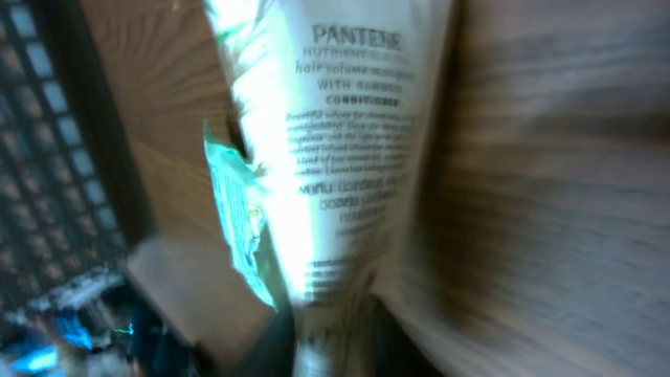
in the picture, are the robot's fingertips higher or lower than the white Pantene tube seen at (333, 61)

lower

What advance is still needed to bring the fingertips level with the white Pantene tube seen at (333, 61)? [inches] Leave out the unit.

0.8

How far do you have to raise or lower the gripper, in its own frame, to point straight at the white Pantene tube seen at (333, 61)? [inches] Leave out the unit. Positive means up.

2.5

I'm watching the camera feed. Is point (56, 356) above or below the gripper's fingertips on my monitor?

below

